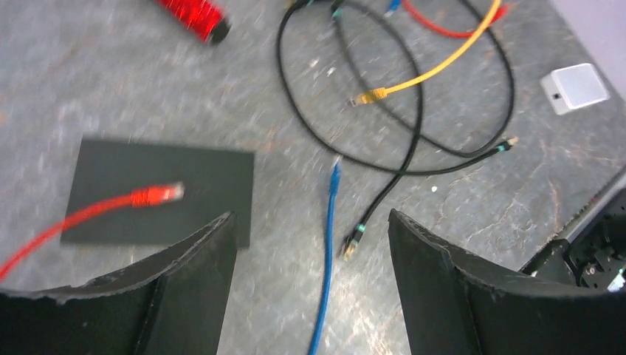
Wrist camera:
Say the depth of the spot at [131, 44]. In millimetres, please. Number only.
354

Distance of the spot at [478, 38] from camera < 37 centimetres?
no

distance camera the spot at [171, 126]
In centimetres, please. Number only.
34.2

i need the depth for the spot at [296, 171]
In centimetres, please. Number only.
36.8

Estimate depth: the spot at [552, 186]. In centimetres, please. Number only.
47.4

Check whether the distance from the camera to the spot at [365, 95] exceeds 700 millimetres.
no

